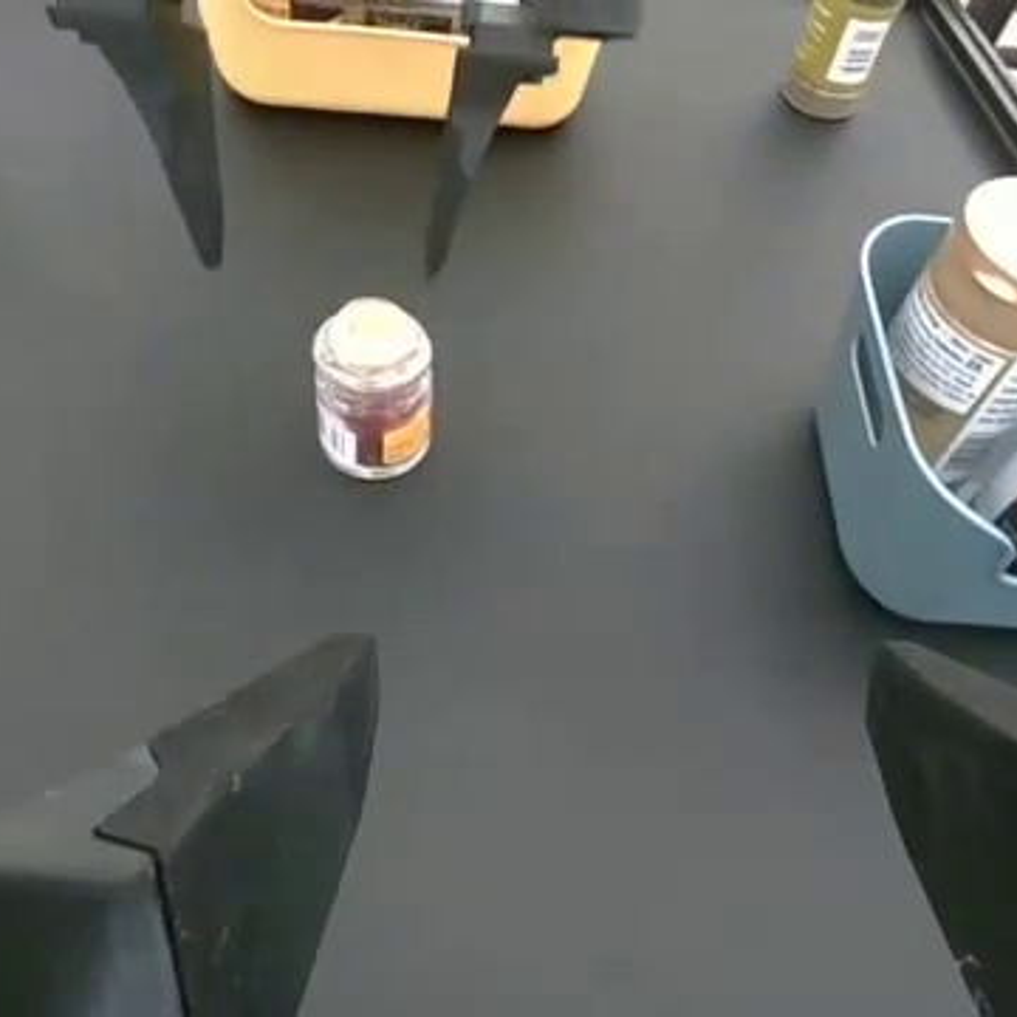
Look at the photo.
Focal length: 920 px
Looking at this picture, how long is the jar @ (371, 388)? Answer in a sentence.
The real-world length of the jar @ (371, 388) comes to approximately 65 mm.
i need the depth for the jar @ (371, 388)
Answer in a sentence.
The estimated depth of the jar @ (371, 388) from the camera is 299 mm.
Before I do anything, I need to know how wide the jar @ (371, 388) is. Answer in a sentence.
The true width of the jar @ (371, 388) is 40 mm.
